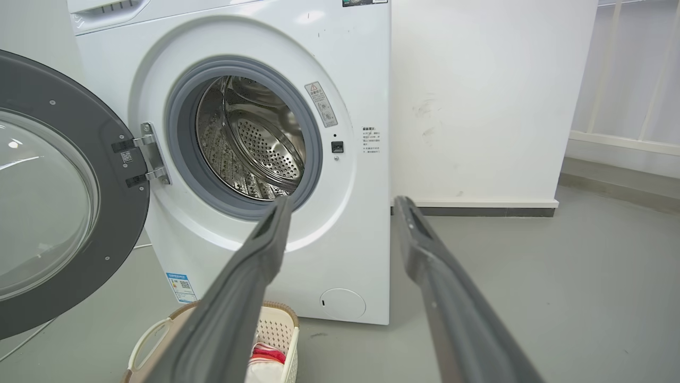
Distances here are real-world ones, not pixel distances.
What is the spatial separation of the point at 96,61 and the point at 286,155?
0.541 m

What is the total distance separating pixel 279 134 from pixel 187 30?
467 millimetres

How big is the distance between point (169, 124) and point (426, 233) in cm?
61.5

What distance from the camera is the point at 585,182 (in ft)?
4.010

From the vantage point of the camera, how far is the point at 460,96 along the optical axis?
93.7cm

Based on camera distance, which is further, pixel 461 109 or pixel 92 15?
pixel 461 109

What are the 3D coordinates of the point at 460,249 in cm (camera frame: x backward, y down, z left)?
(-93.3, 21.8, -44.0)

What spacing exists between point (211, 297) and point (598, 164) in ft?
6.136

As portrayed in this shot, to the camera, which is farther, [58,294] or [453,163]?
[453,163]

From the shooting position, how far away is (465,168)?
103.9cm

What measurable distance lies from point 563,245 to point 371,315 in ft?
2.481

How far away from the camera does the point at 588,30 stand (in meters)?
0.778

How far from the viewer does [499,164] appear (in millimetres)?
1010

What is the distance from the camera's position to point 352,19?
0.391 meters

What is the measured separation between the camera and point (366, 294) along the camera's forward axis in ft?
2.019

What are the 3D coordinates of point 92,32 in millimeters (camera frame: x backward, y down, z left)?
(-465, -287, 453)

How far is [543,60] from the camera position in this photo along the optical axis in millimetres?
845

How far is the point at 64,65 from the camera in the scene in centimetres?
101.2

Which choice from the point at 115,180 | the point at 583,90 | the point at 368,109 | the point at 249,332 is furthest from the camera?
the point at 583,90

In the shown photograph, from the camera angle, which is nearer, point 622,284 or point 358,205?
point 358,205

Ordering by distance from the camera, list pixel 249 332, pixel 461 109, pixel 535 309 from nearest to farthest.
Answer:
pixel 249 332, pixel 535 309, pixel 461 109

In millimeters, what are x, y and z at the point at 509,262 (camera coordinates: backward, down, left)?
(-848, 244, -566)

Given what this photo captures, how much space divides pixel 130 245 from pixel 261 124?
52.3 cm
